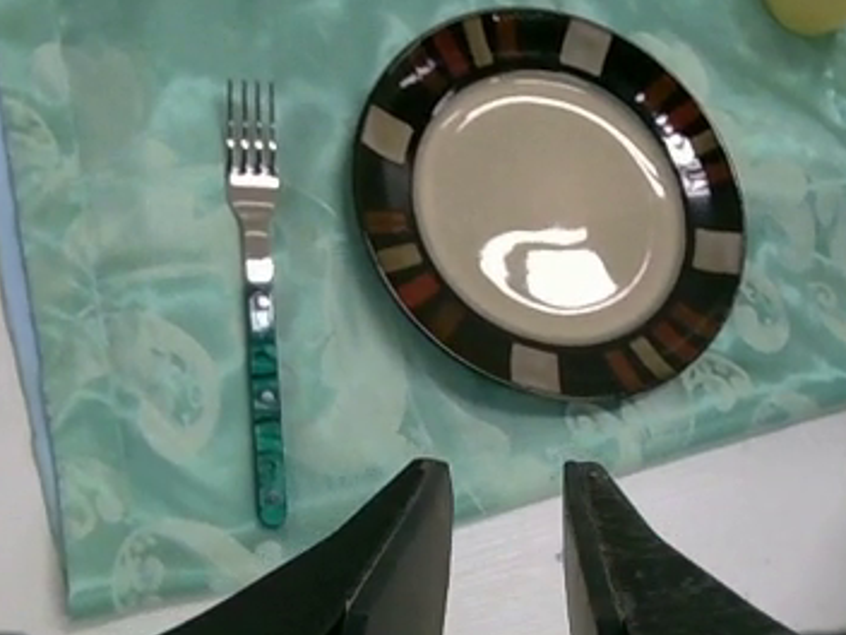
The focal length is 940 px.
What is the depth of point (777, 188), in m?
0.572
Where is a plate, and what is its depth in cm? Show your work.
Location: (549, 205)
Edge pixels: (399, 54), (700, 355)
Span in pixels = √((700 - 399)² + (355 - 54)²) = 426 px
Physical span ≈ 22.3 cm
Depth = focal length · physical span / span in pixels = 940 · 22.3 / 426 = 49.2 cm
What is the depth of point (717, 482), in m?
0.518
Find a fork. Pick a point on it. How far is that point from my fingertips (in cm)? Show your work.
Where the fingertips would meet: pixel (501, 477), depth ≈ 14.9 cm
Fork: pixel (251, 121), depth ≈ 46.5 cm
Ahead = object depth - fingertip depth = 46.5 - 14.9 = 31.6 cm
Right of the fingertips ≈ -13.6 cm
Down from the fingertips ≈ -14.2 cm
Distance = √(ahead² + right² + down²) = √(31.6² + (-13.6)² + (-14.2)²) = 37.2 cm
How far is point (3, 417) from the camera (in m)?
0.398
